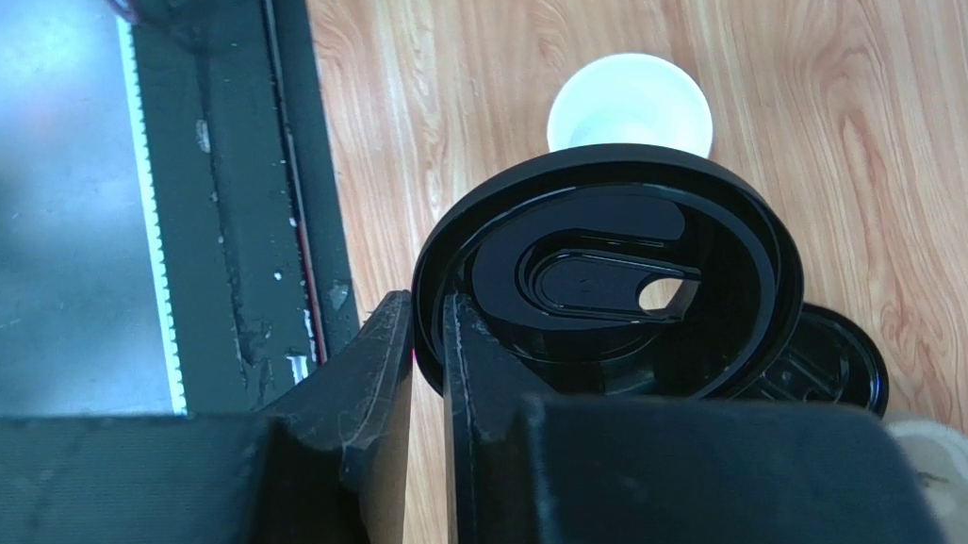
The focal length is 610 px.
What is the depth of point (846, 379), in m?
0.331
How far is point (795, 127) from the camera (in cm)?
40.6
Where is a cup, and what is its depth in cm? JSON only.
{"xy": [631, 98], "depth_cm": 36.1}
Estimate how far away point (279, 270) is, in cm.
47.9
